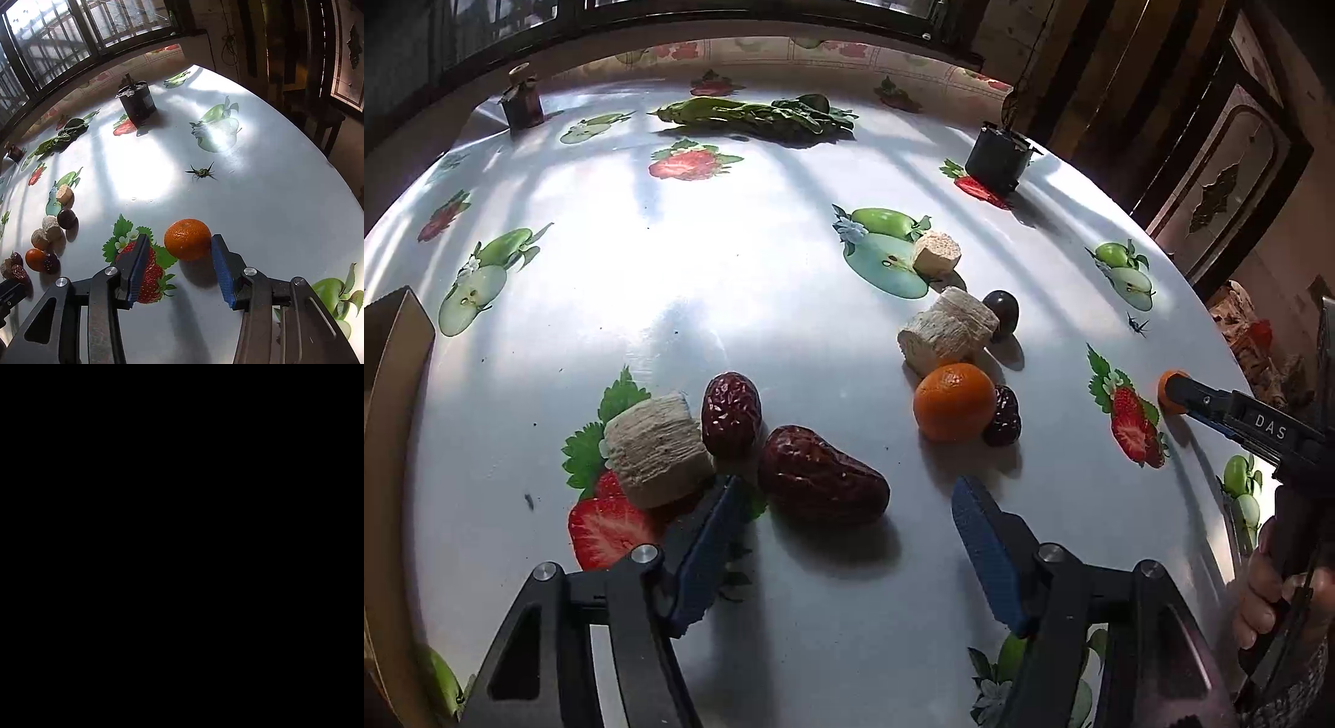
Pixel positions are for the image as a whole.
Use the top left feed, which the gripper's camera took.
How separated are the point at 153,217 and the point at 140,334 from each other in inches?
4.40

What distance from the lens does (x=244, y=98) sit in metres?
0.198

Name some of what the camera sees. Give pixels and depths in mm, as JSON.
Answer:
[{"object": "green star-shaped calyx", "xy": [201, 172], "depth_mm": 184}]

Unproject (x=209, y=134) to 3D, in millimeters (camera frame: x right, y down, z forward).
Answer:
(35, -63, 219)

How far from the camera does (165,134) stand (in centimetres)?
24.6

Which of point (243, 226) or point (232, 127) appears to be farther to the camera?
point (232, 127)

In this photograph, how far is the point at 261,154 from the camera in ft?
0.534

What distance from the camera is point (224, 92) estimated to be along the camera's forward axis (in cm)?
23.4

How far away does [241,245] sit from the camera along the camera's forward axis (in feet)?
0.418

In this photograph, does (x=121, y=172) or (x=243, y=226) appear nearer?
(x=243, y=226)

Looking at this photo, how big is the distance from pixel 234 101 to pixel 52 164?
37.4 centimetres

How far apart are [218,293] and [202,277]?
0.018 meters

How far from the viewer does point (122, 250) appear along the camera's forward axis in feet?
0.489

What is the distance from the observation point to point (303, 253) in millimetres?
105

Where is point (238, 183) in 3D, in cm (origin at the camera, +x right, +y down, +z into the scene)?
(5.5, 0.1, 16.3)

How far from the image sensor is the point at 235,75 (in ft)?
3.696

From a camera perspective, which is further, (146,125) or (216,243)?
(146,125)

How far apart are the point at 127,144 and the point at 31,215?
0.733 ft
